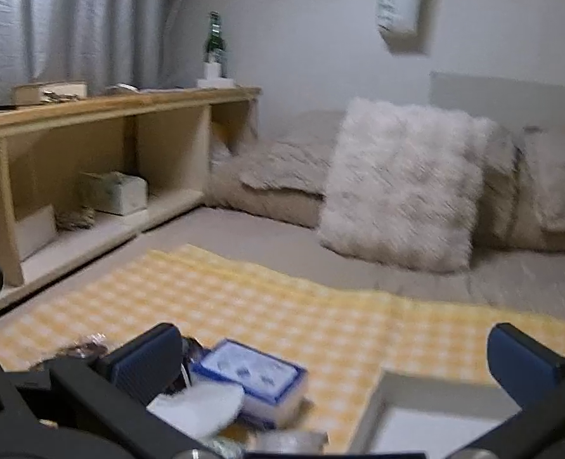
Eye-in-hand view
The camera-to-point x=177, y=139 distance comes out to 51.3 inches.
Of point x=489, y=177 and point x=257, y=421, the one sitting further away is point x=489, y=177.
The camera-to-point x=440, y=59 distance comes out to 51.8 inches.
